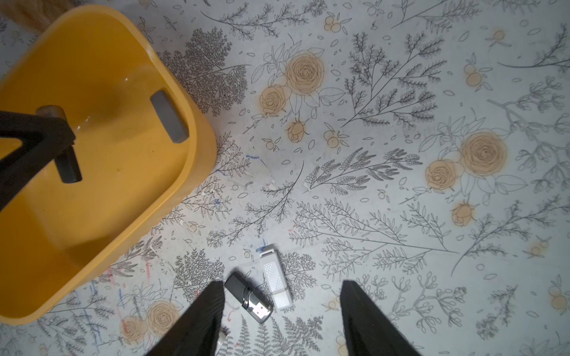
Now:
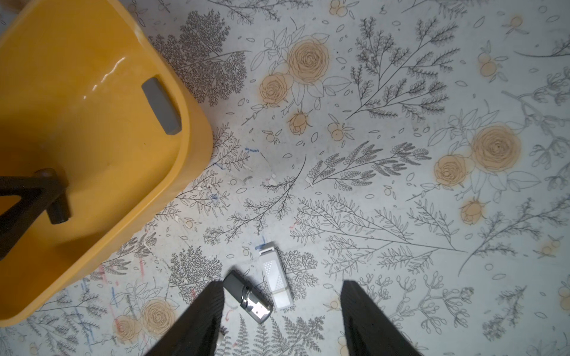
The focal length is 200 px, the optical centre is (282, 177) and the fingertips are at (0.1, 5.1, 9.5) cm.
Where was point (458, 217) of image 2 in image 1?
[449, 219]
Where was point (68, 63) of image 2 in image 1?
[83, 78]
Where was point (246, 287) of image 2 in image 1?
[247, 288]
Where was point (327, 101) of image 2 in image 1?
[323, 111]
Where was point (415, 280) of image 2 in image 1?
[410, 280]
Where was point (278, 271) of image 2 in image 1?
[278, 272]
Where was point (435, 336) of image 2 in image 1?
[430, 335]
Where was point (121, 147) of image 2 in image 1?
[130, 154]
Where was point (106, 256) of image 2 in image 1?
[115, 259]
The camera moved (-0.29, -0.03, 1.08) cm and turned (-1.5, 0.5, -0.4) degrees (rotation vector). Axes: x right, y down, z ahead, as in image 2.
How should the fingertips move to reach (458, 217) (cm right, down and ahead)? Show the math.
Same point in image 1: (449, 219)
Lens distortion: small
With the camera's turn undone = (449, 219) rotated by (1.5, -0.5, 0.4) degrees = (445, 214)
Disparity in x = 445 - 458 = -13 px
Pixels from centre = 445 - 282 = 163 px
Depth = (focal length × move right - pixels from centre × move ahead) / disparity = (200 × (-0.29) - 163 × 1.08) / (-13) = (-58 - 176.04) / (-13) = -234.04 / (-13) = 18.0 cm
Right of the camera ≈ 15.9 cm
Down from the camera ≈ 3.4 cm
From the fingertips = (right, down, depth) - fingertips = (15.9, 3.4, 18.0) - (0.1, 5.1, 9.5) = (15.8, -1.7, 8.5) cm
Between the fingers? no
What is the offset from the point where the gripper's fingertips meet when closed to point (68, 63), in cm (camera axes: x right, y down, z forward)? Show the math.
Same point in image 1: (83, 78)
Lens distortion: small
With the camera's turn undone = (83, 78) rotated by (1.5, -0.5, 0.4) degrees = (77, 69)
Disparity in x = 77 - 68 = 9 px, too small to triangulate
Depth ≈ 18.2 cm
Right of the camera ≈ -19.5 cm
Down from the camera ≈ -9.7 cm
From the fingertips = (right, down, depth) - fingertips = (-19.5, -9.7, 18.2) - (0.1, 5.1, 9.5) = (-19.6, -14.8, 8.7) cm
Between the fingers? no
